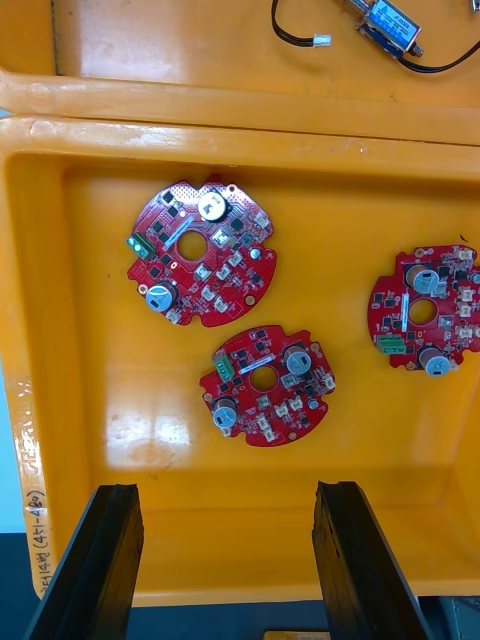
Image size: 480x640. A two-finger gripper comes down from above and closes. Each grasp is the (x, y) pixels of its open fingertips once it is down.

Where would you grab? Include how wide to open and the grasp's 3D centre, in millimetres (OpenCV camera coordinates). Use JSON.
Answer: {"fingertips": [[205, 356], [263, 448]], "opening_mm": 90, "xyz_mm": [4, 69, 285]}

